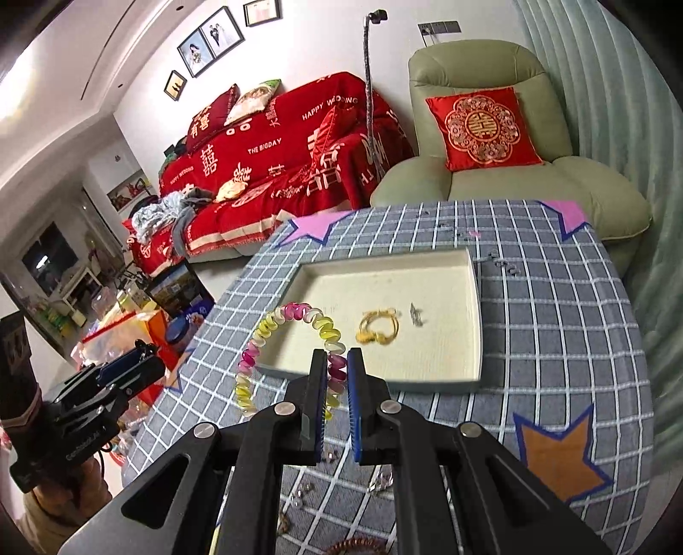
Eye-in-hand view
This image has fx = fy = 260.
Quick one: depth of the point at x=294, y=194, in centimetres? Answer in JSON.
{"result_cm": 115.3}

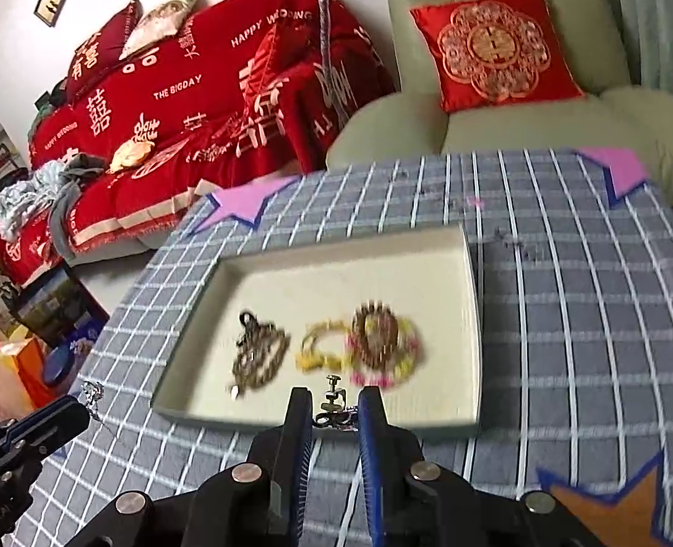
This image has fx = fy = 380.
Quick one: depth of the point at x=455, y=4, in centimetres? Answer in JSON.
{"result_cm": 86.9}

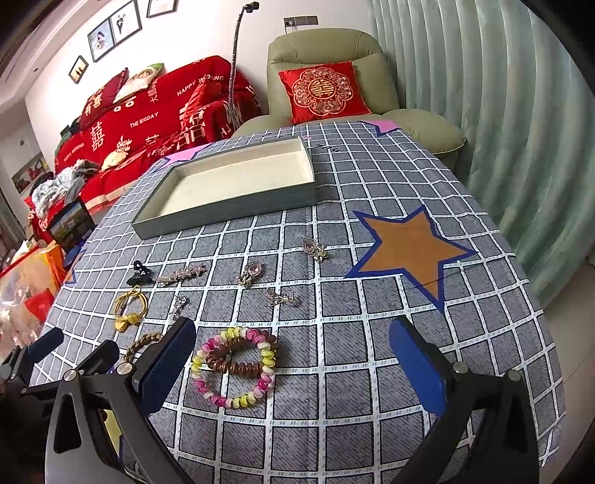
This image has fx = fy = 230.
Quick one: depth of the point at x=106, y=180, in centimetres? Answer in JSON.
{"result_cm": 112.1}

